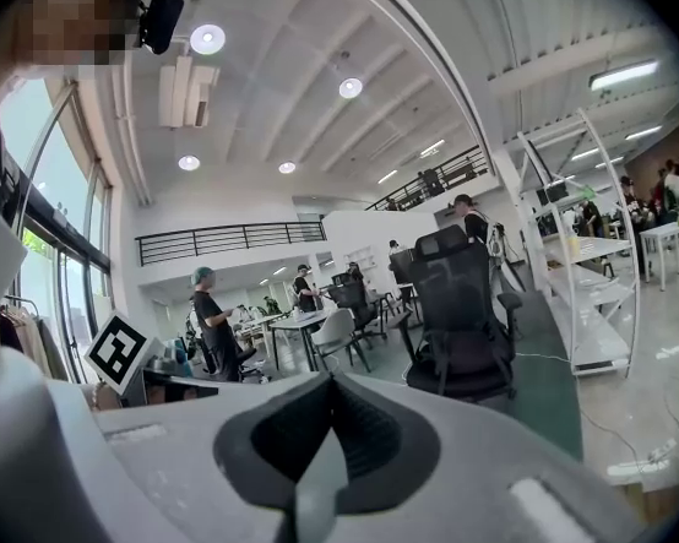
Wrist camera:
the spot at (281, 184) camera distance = 5.91 m.
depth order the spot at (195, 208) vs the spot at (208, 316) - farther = The spot at (195, 208).
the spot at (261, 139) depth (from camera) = 4.68 m.
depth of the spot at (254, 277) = 5.81 m.
